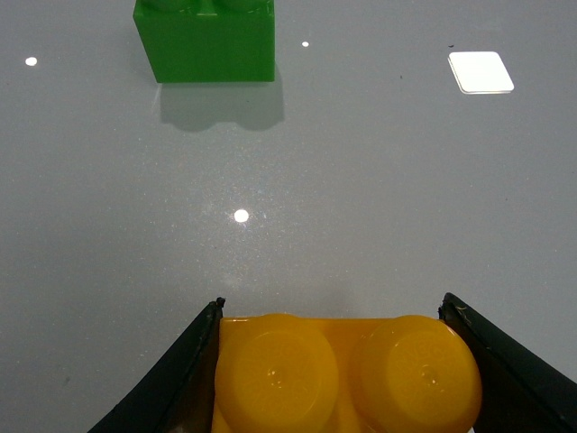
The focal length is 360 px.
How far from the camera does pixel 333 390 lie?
7.3 cm

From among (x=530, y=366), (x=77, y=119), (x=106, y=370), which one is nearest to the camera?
(x=530, y=366)

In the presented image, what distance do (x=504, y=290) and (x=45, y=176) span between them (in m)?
0.220

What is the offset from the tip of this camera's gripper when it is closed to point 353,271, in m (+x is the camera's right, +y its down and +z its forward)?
(0.020, 0.000, 0.055)

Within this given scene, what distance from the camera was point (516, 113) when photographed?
206mm

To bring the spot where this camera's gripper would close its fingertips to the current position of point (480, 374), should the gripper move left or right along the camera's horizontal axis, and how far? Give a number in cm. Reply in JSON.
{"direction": "right", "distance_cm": 3.4}

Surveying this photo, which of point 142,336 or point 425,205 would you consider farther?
point 425,205

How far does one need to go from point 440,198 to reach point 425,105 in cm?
6.1

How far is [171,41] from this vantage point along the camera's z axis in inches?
6.96

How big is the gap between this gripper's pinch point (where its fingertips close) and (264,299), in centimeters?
5.3

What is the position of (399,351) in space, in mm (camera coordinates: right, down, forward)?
(24, 27, 76)

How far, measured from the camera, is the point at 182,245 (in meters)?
0.160

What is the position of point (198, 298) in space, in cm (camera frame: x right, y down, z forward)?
(-3.7, 3.2, 15.0)

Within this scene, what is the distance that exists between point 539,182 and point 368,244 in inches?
3.97

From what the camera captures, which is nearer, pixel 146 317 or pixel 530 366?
pixel 530 366

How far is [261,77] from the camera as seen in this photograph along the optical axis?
199 millimetres

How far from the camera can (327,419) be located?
7.1 cm

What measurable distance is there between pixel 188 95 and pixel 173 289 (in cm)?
11.0

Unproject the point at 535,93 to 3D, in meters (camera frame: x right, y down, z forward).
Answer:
(0.149, -0.077, 0.215)

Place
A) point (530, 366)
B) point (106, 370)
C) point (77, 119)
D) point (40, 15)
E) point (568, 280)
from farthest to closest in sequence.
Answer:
point (40, 15) > point (77, 119) > point (568, 280) > point (106, 370) > point (530, 366)

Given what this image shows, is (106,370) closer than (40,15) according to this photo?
Yes

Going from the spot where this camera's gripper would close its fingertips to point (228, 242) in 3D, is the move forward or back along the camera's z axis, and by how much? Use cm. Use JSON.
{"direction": "forward", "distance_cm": 6.0}

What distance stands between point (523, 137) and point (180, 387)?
214 millimetres

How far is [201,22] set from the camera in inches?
6.63

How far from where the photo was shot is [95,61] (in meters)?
0.210

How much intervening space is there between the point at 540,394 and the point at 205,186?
0.148 meters

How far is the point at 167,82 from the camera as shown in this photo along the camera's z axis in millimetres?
201
